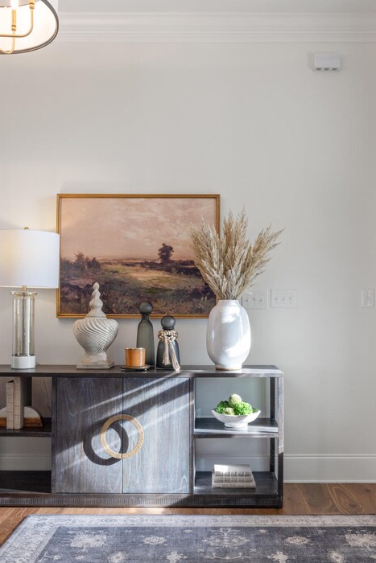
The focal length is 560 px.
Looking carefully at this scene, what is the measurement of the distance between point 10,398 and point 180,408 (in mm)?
922

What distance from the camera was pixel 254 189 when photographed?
3.34 meters

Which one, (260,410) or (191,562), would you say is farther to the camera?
(260,410)

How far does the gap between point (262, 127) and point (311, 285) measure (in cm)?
99

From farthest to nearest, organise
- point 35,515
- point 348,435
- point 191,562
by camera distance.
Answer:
1. point 348,435
2. point 35,515
3. point 191,562

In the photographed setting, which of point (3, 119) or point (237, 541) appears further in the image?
point (3, 119)

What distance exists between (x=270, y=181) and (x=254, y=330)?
2.94ft

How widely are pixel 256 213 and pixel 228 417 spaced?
122 cm

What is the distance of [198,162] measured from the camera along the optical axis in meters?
3.36

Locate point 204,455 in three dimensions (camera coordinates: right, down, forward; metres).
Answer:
(0.10, 1.03, 3.25)

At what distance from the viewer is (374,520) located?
2592mm

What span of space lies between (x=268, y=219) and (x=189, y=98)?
2.86 ft

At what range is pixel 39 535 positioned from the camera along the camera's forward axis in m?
2.46

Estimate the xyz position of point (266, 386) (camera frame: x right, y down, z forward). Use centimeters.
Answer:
(47, 62, 326)

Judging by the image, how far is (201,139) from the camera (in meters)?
3.37

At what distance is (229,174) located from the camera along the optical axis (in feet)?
11.0

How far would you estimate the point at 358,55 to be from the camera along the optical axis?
339cm

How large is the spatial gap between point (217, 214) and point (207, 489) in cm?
156

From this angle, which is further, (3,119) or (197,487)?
(3,119)

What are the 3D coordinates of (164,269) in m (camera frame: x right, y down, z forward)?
(-0.14, -0.07, 3.31)

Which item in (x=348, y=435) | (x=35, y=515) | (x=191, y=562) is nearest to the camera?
(x=191, y=562)

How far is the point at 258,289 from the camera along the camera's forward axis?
3.29 m

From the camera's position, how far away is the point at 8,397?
2986 millimetres
